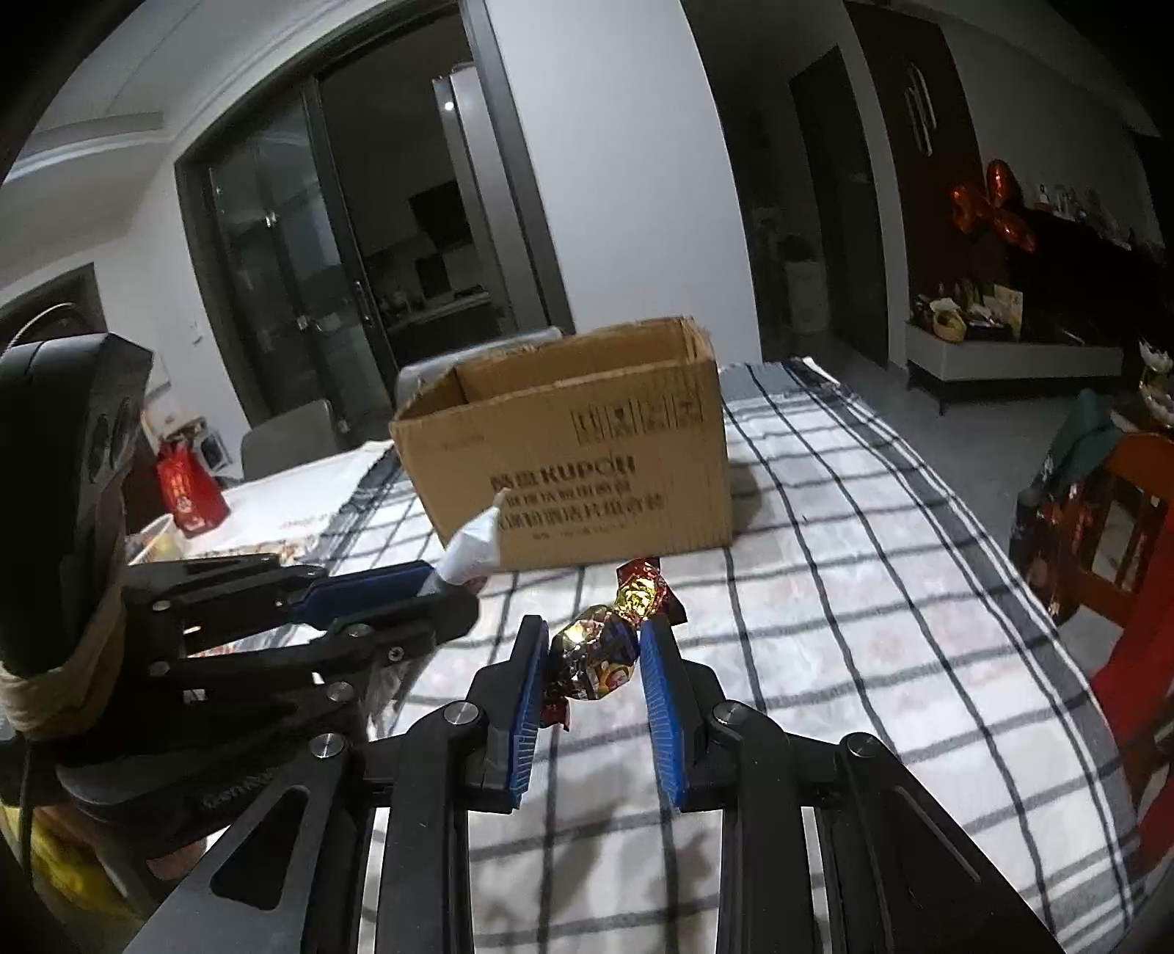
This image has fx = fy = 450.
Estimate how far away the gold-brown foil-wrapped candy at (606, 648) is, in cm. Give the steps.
Real span: about 2.2 cm
Endpoints: (575, 618), (632, 673)
Span in pixels = sqrt((632 - 575)^2 + (673 - 618)^2) = 79 px
Distance from the camera = focal length * real span / span in pixels = 450 * 2.2 / 79 = 12.5 cm
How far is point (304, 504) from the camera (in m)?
0.659
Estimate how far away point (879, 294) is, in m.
2.142
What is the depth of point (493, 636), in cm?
32.2
